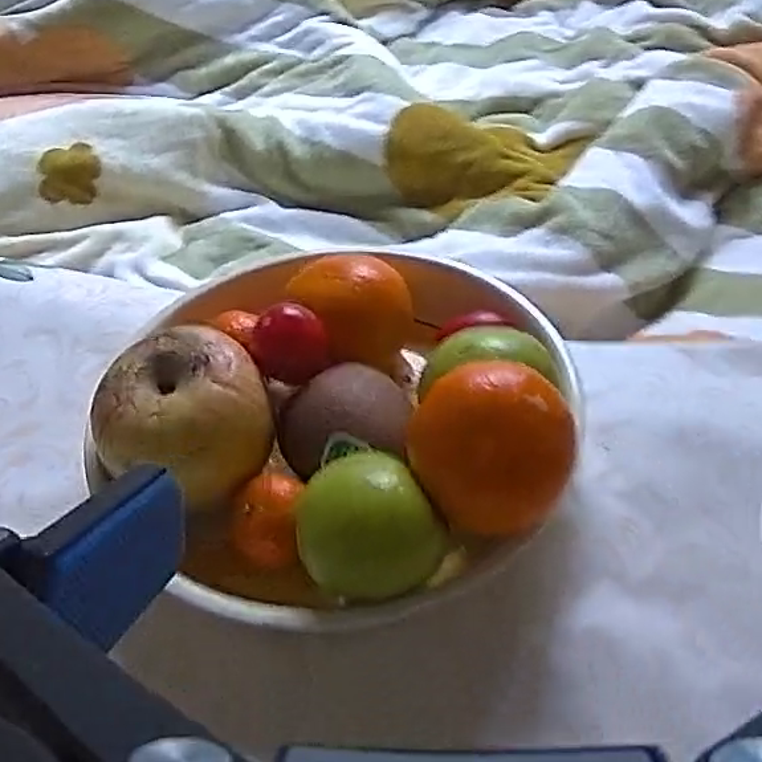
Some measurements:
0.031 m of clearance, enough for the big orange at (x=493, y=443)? No.
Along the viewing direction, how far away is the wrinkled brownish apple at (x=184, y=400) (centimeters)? Roughly 34.4 cm.
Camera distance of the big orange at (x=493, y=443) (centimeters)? About 32.0 cm from the camera.
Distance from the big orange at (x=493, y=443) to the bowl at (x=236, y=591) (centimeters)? I get 11.1 cm.
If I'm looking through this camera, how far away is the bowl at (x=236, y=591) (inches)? Estimated at 13.2 in.
